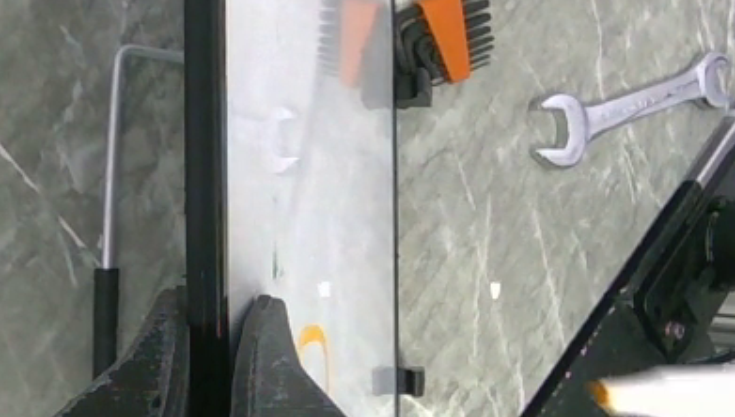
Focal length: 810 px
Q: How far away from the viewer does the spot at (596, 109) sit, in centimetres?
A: 55.3cm.
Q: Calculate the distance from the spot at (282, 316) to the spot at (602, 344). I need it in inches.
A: 18.0in.
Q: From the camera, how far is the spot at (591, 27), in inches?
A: 21.9in.
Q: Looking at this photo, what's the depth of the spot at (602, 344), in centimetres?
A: 55.2cm.
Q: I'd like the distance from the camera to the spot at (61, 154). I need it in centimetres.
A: 32.9cm.
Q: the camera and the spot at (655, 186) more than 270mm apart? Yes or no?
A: Yes.
